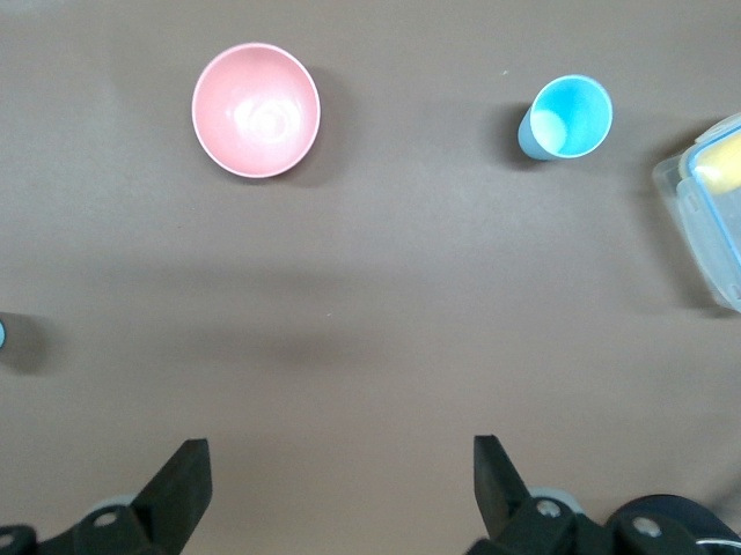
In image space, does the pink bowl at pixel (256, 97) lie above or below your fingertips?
above
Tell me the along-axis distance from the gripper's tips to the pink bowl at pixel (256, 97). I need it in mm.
roughly 360 millimeters
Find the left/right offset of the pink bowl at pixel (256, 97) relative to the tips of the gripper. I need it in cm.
left 12 centimeters
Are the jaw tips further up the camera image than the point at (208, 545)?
yes
